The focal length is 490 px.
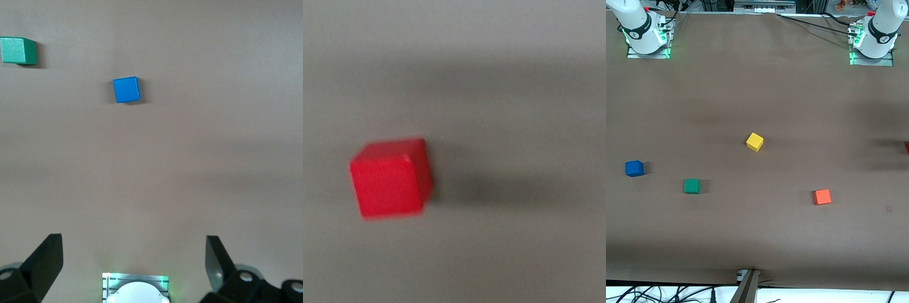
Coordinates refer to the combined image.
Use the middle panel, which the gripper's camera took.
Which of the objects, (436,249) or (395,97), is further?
(436,249)

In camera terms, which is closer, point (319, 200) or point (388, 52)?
point (388, 52)

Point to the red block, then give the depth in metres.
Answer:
(391, 178), 0.370 metres

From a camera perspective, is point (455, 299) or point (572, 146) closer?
point (572, 146)

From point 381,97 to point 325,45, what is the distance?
0.192ft

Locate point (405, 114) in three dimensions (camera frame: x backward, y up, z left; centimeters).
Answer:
(-40.6, 3.0, 3.9)

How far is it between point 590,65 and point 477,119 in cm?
9.9

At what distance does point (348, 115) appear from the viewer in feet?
1.35

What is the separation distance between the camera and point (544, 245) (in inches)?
16.85

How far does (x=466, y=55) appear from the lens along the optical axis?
38.3cm

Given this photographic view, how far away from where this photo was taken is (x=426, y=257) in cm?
44.8

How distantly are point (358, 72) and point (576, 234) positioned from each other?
22.9 cm

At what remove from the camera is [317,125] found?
419 mm

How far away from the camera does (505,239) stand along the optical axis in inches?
16.97

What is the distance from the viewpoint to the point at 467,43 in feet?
1.25

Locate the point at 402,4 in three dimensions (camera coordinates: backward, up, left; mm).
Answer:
(-377, 111, 39)

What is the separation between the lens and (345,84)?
40.4 centimetres

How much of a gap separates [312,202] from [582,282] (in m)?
0.25
